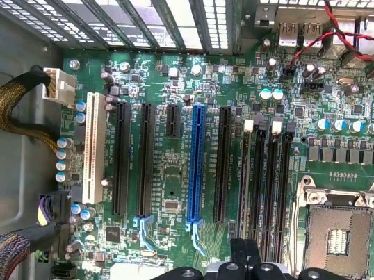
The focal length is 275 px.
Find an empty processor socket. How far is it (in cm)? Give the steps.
Location: (340, 237)
Edge pixels: (307, 237), (368, 243)
Apparent size = sqrt((368 - 307)^2 + (243 - 237)^2) = 61 px
Actual size ≈ 4.9 cm
Depth = focal length * actual size / apparent size = 275 * 4.9 / 61 = 22.1 cm
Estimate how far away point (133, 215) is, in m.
0.225
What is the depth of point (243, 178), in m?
0.219
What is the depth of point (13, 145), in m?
0.188
